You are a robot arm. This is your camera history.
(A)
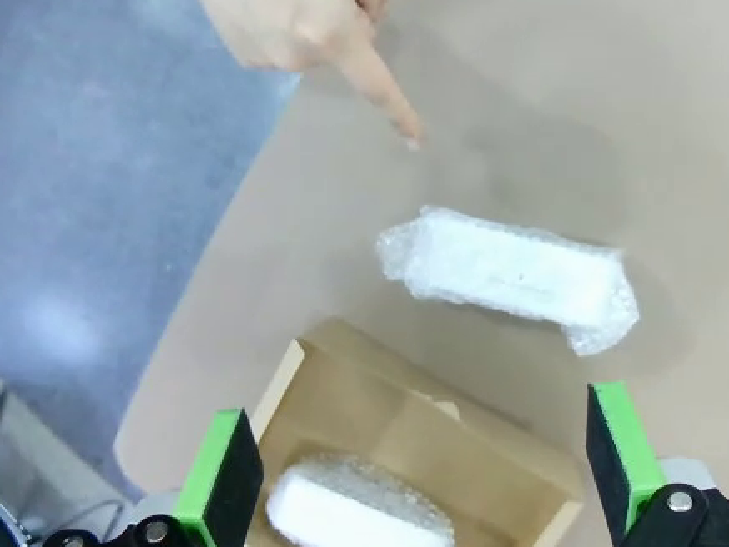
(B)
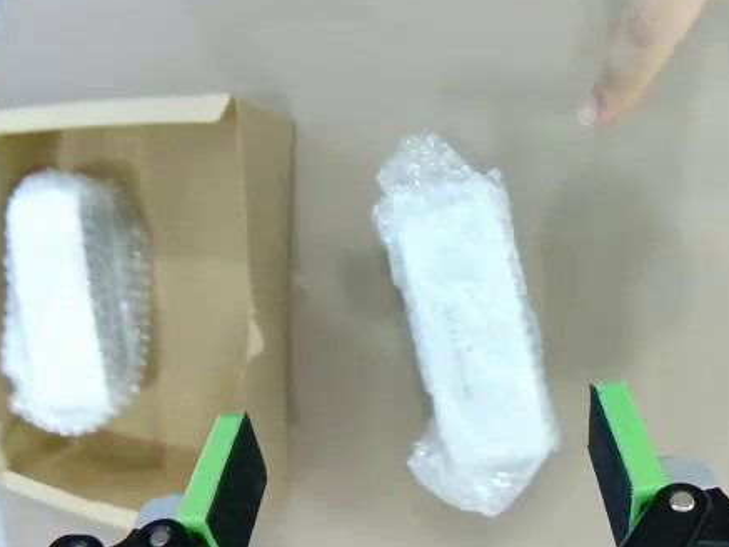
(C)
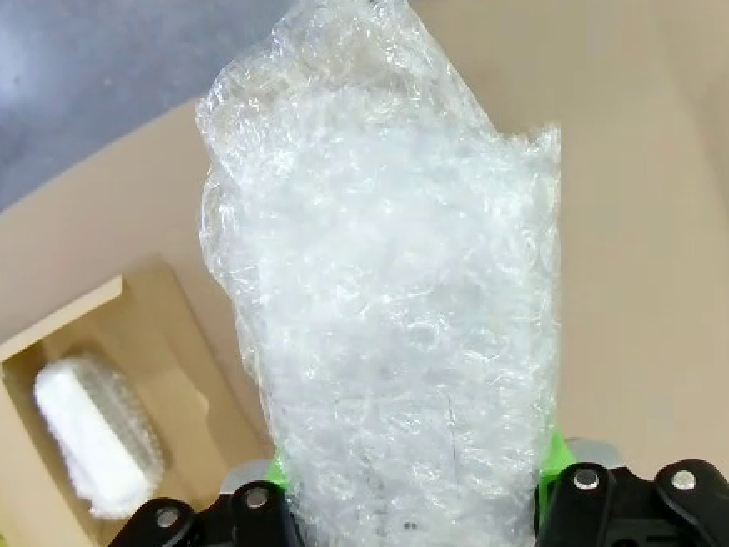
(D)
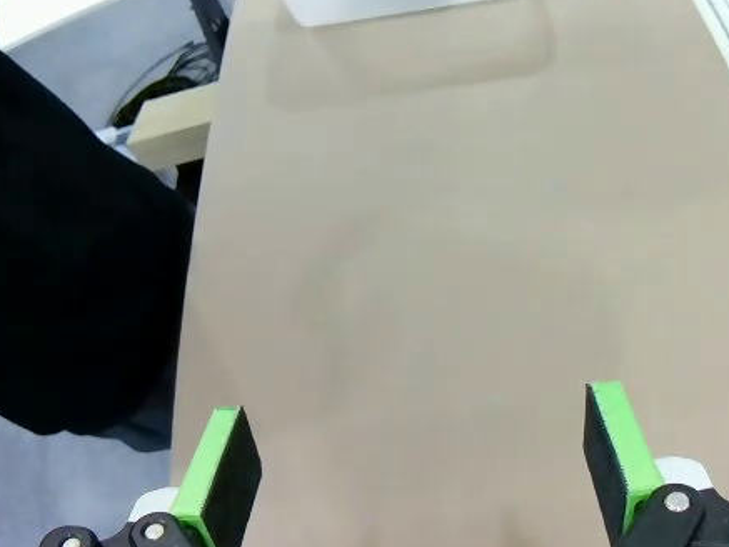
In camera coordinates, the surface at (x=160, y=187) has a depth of 30in.
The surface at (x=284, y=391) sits 21in from the camera.
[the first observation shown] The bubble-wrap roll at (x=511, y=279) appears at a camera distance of 16in.
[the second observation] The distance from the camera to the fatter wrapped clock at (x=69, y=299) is 13in.
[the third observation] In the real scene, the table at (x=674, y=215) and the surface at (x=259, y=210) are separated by 19in, point to point.
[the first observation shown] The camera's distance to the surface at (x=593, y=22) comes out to 17in.
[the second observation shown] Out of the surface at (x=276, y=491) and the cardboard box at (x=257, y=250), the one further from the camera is the surface at (x=276, y=491).
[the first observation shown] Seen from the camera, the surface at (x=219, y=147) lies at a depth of 60in.
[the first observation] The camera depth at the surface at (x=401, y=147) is 19in.
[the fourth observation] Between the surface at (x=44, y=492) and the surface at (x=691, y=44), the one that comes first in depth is the surface at (x=691, y=44).
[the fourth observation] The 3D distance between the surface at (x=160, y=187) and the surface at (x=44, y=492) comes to 54in.
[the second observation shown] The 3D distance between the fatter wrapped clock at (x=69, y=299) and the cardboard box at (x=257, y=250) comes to 5in.
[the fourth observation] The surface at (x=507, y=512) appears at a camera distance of 17in.
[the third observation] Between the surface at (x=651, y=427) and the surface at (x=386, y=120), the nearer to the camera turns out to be the surface at (x=386, y=120).
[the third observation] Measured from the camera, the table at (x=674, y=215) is 20in away.
